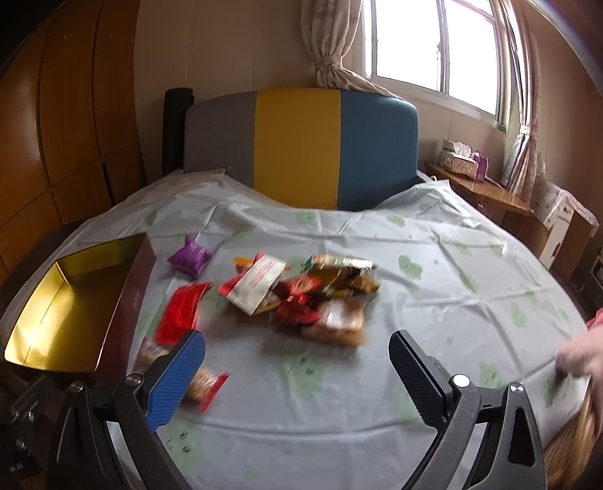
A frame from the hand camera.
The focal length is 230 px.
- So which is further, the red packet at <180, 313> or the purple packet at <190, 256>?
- The purple packet lies farther out.
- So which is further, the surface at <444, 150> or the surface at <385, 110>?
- The surface at <444, 150> lies farther out.
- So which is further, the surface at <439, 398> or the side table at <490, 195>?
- The side table at <490, 195> lies farther out.
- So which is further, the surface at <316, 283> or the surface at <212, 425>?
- The surface at <316, 283> lies farther out.
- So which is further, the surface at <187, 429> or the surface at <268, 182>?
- The surface at <268, 182> lies farther out.
